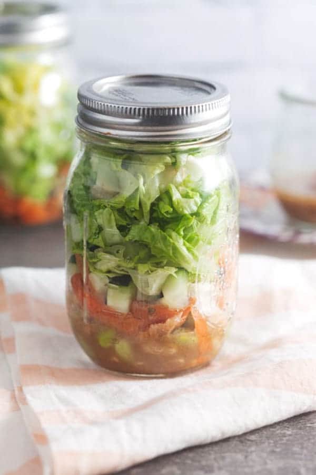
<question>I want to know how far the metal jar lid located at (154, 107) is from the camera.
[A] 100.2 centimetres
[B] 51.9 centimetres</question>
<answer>B</answer>
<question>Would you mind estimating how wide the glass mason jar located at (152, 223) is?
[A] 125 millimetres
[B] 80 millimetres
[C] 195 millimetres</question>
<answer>B</answer>
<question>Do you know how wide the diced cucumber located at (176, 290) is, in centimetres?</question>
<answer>1.2 centimetres.</answer>
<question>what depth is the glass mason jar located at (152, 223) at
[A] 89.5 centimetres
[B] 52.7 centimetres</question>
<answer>B</answer>
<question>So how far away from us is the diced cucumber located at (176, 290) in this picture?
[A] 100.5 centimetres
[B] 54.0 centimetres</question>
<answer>B</answer>
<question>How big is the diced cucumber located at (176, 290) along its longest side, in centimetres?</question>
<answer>1.8 centimetres.</answer>
